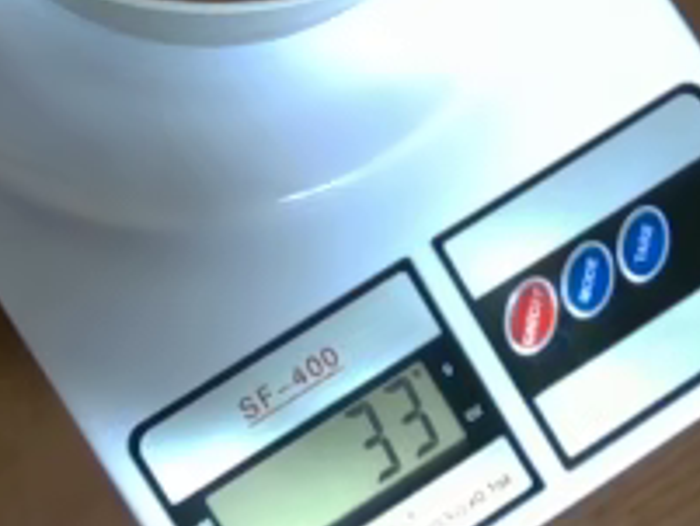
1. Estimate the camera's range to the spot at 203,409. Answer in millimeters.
About 219 millimeters.
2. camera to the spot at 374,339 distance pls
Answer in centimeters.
About 22.7 centimeters.
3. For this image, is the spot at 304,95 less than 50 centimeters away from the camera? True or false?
True.
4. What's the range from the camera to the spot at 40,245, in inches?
About 8.6 inches.
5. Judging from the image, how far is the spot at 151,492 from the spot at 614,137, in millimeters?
About 120 millimeters.
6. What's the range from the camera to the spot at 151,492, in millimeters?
About 215 millimeters.
